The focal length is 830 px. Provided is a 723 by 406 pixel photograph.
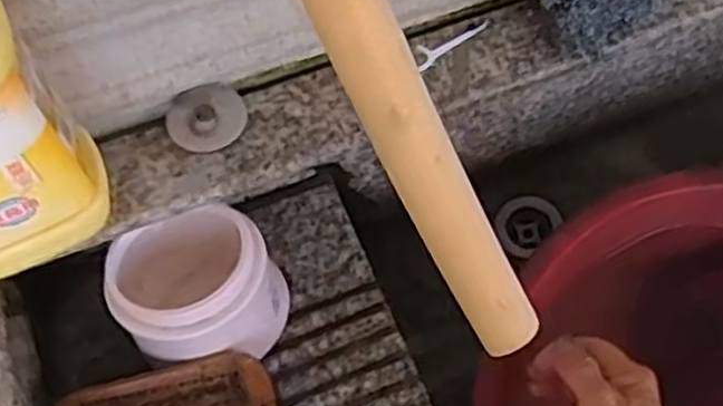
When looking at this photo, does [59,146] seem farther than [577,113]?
No

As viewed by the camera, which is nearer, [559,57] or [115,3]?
[115,3]

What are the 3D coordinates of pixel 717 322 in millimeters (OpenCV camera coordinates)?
(264, 89, 581)

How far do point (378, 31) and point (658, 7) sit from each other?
36.4 centimetres

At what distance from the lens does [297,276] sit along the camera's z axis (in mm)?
583

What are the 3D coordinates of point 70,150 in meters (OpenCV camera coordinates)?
(-0.140, -0.026, 0.428)

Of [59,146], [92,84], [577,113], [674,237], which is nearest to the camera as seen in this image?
[59,146]

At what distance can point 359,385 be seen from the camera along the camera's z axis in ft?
1.733

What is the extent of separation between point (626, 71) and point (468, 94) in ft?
0.684

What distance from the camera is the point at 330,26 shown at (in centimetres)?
23.0

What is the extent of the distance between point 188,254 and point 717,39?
464mm

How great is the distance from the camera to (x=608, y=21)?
52.1cm

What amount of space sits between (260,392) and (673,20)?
0.358 metres

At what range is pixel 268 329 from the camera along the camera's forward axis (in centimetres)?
53.9

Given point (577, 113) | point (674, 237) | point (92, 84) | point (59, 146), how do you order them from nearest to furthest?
point (59, 146)
point (92, 84)
point (674, 237)
point (577, 113)

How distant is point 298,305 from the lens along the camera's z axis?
568mm

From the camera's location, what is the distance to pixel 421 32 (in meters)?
0.549

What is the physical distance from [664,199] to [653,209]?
1.1 cm

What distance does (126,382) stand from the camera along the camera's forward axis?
0.508m

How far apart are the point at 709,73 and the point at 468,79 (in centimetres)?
31.2

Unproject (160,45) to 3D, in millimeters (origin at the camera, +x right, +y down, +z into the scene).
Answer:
(-110, -87, 481)

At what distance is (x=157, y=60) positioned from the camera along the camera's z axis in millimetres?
490

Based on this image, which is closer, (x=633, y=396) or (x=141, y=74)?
(x=633, y=396)
